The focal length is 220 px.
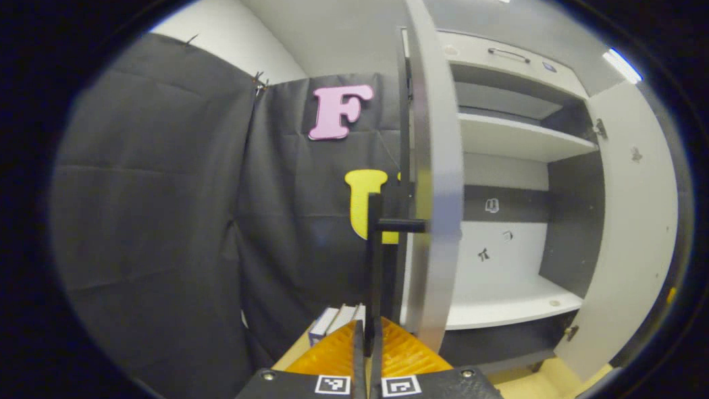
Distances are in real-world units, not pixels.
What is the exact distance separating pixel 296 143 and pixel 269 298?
0.50 metres

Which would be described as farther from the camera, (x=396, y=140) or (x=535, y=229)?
(x=396, y=140)

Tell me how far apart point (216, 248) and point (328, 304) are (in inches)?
13.70

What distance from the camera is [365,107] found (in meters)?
0.52

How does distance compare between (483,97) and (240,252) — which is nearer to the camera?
(483,97)

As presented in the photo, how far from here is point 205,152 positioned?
448mm

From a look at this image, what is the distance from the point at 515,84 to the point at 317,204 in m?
0.51

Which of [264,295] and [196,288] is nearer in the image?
[196,288]

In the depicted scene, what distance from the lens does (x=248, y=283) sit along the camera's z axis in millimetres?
546

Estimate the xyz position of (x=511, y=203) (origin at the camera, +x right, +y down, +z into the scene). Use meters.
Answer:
(0.300, 0.002, 0.336)

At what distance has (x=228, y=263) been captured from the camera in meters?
0.50

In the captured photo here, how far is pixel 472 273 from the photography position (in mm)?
345

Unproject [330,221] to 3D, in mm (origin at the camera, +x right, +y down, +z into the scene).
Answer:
(-59, 61, 523)

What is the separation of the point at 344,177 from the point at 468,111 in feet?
1.08

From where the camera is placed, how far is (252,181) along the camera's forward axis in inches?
21.47

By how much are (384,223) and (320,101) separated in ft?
1.78

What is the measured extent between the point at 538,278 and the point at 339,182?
1.716ft

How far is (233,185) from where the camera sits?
53.3 cm

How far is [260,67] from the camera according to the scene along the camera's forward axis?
772 mm

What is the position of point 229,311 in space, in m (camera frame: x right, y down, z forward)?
(-0.366, 0.351, 0.464)

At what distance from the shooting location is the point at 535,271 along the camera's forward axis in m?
0.31
